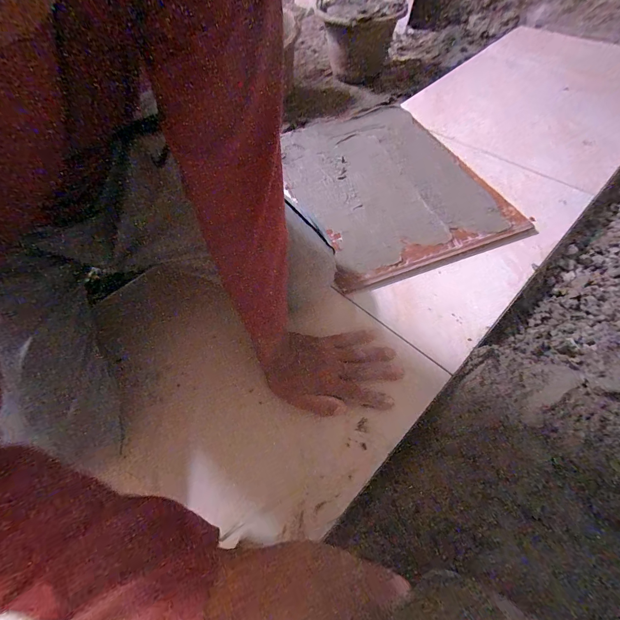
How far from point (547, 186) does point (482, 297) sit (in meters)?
0.332

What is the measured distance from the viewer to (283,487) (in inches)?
15.17

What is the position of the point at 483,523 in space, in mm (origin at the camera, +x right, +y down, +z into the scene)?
(189, 232, 350)

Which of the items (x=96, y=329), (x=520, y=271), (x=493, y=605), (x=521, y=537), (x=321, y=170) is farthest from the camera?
(x=321, y=170)

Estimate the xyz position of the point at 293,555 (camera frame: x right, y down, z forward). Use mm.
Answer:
(-18, 266, 348)

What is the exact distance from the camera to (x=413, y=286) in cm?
52.0

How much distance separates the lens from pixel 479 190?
0.625 metres

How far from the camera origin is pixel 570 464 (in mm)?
375

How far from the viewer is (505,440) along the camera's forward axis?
0.397m

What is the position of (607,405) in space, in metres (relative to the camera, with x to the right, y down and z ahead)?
(0.383, 0.122, 0.413)

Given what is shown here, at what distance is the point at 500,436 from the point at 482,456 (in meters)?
0.036

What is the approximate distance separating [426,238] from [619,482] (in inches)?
16.12

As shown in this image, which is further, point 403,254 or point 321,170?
point 321,170

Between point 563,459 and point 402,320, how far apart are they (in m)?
0.251

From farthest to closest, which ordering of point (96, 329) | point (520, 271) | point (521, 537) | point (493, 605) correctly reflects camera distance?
point (520, 271) > point (96, 329) > point (521, 537) > point (493, 605)

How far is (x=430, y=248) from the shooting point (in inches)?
21.83

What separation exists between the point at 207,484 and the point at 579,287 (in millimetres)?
657

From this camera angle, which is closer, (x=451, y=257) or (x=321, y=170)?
(x=451, y=257)

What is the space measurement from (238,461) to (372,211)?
0.478m

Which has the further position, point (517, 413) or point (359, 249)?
point (359, 249)

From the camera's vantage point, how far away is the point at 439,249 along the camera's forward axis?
555 mm

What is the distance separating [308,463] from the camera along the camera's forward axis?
1.289 feet

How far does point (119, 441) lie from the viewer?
37.8 centimetres
